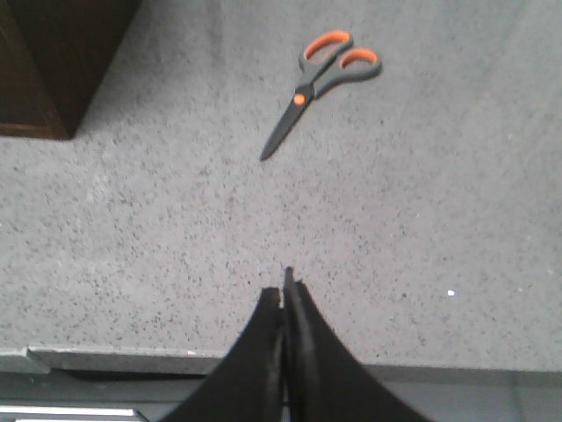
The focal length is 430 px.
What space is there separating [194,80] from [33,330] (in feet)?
0.840

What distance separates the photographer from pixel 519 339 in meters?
0.279

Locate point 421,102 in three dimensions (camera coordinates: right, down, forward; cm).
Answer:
(13.7, -9.4, 41.6)

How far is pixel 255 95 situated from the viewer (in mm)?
410

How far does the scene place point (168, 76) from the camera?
419 millimetres

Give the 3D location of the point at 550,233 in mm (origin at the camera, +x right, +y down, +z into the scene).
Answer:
(205, 25, 330)

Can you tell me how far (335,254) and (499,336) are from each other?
0.116m

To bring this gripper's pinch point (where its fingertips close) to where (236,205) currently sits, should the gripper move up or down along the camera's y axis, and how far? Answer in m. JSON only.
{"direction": "up", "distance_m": 0.028}

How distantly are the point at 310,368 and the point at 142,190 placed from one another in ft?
0.934

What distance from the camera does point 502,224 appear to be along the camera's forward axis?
33.3 centimetres

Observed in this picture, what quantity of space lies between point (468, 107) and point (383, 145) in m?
0.104

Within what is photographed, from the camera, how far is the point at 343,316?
0.282 m

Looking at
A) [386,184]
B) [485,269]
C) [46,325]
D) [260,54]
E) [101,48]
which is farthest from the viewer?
[260,54]

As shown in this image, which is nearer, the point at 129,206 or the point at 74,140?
the point at 129,206

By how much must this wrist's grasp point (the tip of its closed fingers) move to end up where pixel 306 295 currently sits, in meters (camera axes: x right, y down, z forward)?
(0.004, -0.009, -0.011)

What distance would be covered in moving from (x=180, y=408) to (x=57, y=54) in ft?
1.098

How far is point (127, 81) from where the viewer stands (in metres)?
0.412

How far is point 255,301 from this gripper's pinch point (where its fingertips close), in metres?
0.173

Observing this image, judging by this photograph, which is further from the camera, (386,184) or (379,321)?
(386,184)

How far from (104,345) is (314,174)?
0.642ft

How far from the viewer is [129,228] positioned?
31.4cm

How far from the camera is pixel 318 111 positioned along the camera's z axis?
0.401 metres

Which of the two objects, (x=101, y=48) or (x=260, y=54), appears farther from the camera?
(x=260, y=54)

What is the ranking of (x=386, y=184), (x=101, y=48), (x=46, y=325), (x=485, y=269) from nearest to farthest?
(x=46, y=325)
(x=485, y=269)
(x=386, y=184)
(x=101, y=48)

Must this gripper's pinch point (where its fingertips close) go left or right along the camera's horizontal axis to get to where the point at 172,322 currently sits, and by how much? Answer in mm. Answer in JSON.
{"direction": "left", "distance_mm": 70}

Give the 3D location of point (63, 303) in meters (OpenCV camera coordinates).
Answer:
(-0.137, 0.066, 0.278)

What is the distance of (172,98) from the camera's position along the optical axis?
15.77 inches
